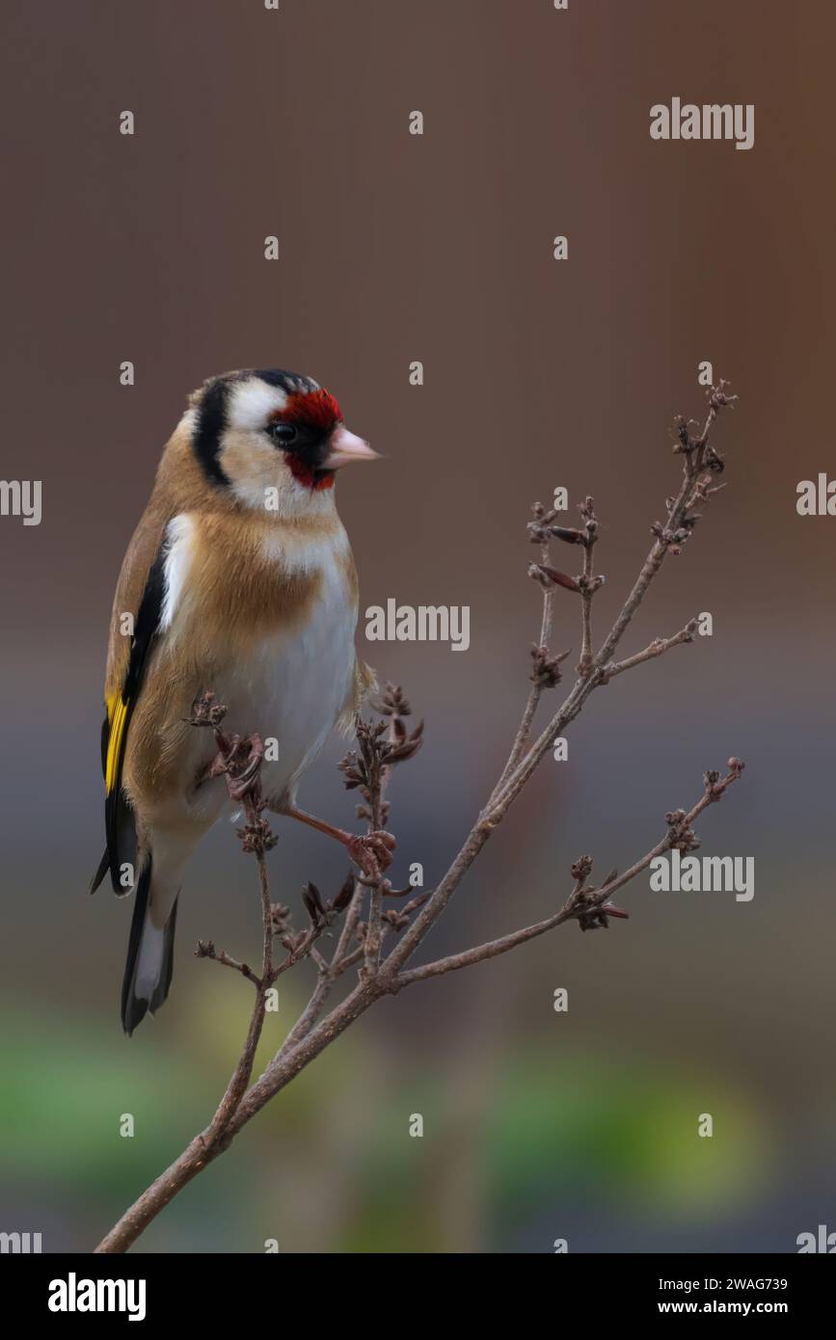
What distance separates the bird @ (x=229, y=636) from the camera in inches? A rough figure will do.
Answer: 17
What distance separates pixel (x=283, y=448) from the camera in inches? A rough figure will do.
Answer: 16
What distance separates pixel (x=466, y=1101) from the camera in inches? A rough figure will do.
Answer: 21
